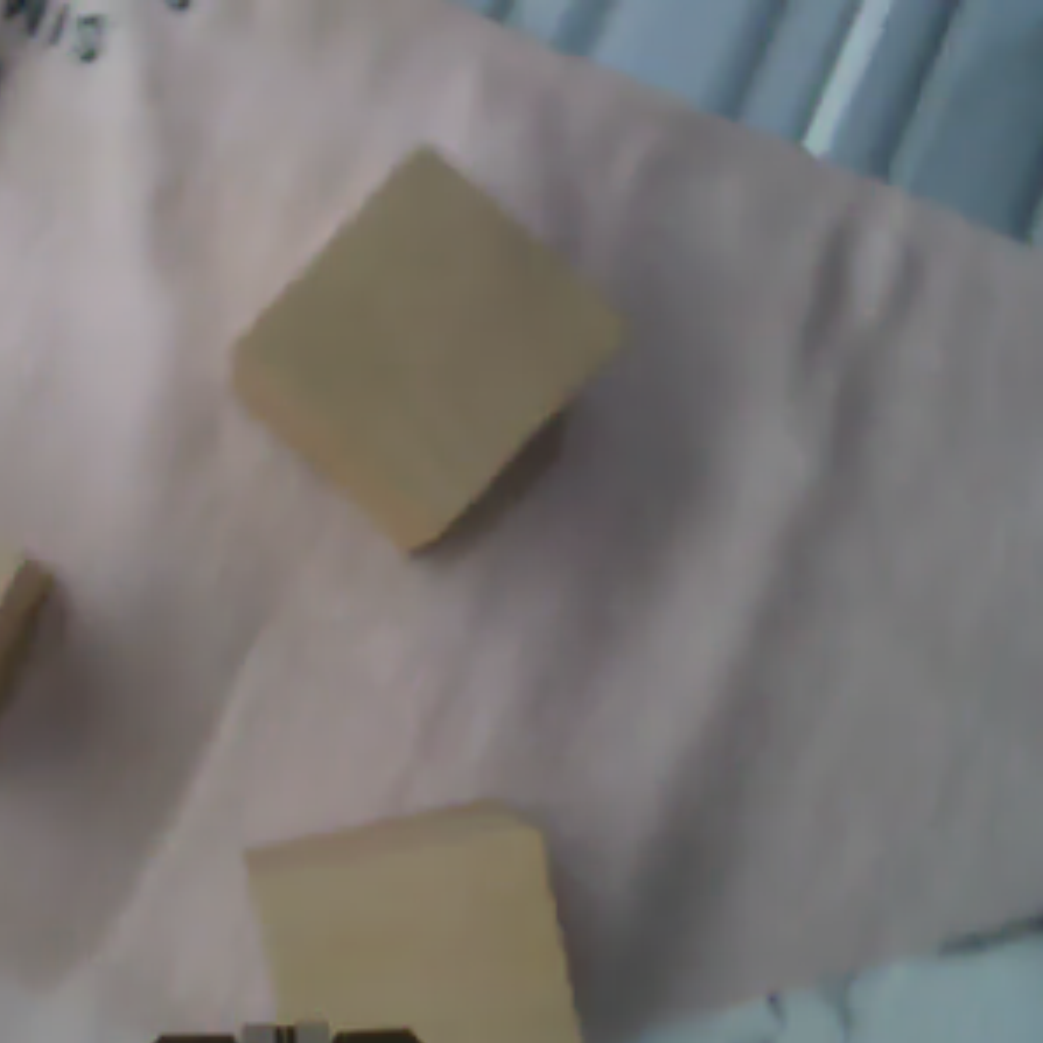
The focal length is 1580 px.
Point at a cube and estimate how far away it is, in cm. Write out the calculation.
Position in the image: (411, 929)
Opposite edges: (279, 1001), (560, 944)
Size in pixels = √((560 − 279)² + (1001 − 944)²) = 287 px
Real size ≈ 5.8 cm
Depth = focal length × real size ÷ size in pixels = 1580 × 5.8 ÷ 287 = 31.9 cm
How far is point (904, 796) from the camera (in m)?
0.388
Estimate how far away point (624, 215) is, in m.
0.386
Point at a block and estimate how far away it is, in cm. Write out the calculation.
Position in the image: (425, 348)
Opposite edges: (320, 257), (523, 444)
Size in pixels = √((523 − 320)² + (444 − 257)²) = 276 px
Real size ≈ 5.6 cm
Depth = focal length × real size ÷ size in pixels = 1580 × 5.6 ÷ 276 = 32.1 cm
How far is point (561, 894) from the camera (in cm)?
38.1
